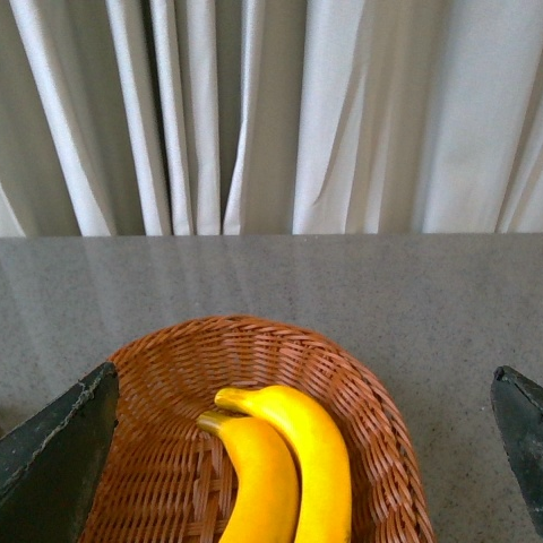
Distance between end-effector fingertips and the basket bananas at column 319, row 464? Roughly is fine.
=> Approximately 0.21 m
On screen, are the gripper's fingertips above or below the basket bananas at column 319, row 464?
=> Above
